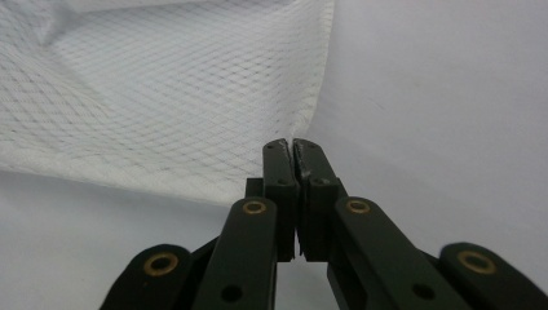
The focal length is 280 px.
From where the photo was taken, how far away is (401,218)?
12.4 centimetres

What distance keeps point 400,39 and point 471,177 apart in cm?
8.9

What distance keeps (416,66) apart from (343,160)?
0.234 ft

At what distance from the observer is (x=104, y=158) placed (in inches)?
5.60

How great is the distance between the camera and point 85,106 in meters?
0.169

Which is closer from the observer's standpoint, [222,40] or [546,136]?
[546,136]

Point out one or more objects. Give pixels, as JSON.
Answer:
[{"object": "mesh", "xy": [160, 97]}]

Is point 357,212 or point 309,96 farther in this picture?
point 309,96

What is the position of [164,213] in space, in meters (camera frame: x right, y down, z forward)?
(-0.053, 0.029, 0.136)

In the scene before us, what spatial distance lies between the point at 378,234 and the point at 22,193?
18.6cm

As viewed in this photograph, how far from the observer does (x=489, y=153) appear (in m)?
0.130

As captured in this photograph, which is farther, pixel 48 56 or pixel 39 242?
pixel 48 56

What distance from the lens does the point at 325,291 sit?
4.57 inches

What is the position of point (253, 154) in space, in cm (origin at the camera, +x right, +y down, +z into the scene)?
(-0.9, 0.0, 13.1)

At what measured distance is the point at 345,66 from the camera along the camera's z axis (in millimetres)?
162

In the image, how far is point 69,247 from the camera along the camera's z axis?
0.138 m

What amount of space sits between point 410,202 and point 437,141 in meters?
0.035

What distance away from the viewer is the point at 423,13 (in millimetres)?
171
